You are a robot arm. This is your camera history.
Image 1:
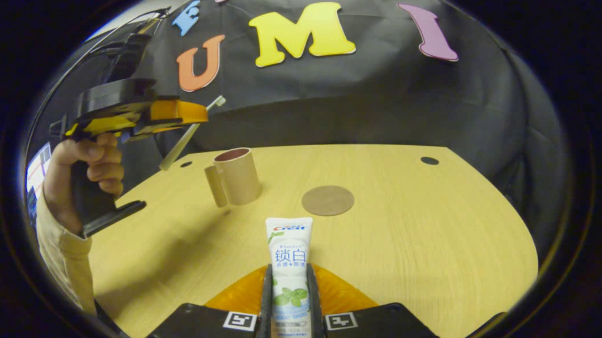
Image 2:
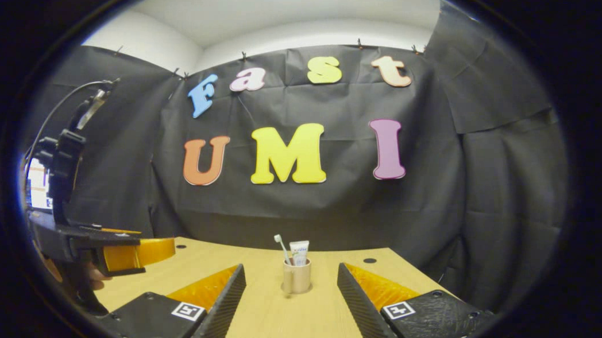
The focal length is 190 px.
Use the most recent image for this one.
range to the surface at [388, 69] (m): 0.850
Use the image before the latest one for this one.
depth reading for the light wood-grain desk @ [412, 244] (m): 0.194
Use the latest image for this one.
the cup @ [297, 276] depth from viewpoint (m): 0.405
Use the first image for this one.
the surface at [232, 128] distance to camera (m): 0.684
